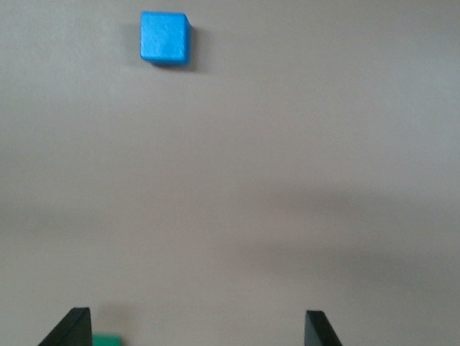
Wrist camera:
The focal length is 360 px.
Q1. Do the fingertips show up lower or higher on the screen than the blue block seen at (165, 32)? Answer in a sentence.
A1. The fingertips are lower in the picture.

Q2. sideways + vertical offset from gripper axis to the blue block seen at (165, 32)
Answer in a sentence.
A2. The alignment correction needed for the blue block seen at (165, 32) in the end effector's frame is 5.2 centimeters to the left and 19.8 centimeters up.

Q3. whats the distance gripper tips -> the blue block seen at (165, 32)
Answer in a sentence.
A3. The Euclidean distance from the gripper fingertips to the blue block seen at (165, 32) is 32.5 centimeters.

